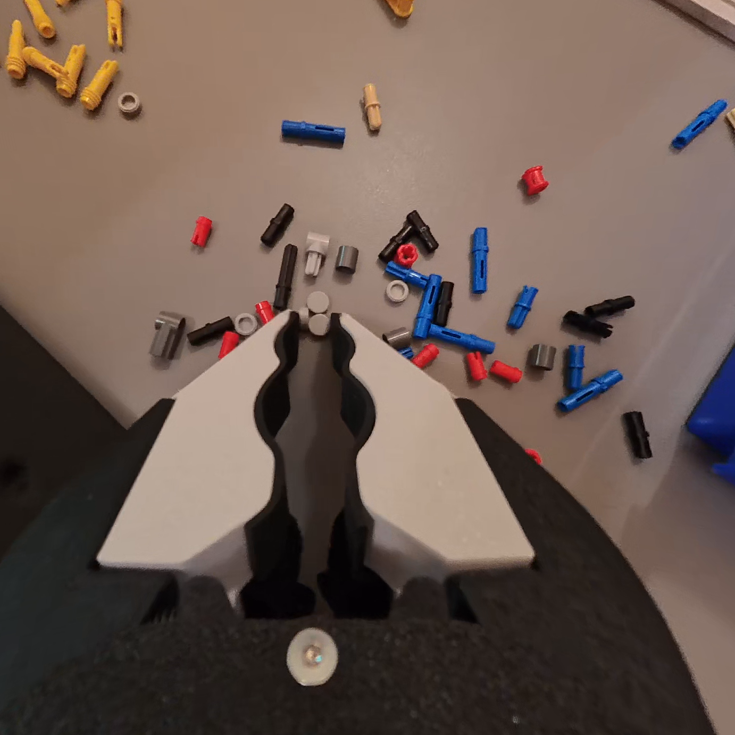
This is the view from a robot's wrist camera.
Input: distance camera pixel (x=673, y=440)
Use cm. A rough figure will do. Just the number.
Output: 17
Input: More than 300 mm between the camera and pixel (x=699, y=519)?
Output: no
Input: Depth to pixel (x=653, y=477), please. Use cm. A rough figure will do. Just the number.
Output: 17
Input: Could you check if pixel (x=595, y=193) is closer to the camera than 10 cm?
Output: no
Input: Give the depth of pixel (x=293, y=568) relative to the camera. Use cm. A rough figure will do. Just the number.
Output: 14
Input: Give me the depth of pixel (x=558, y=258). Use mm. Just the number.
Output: 171
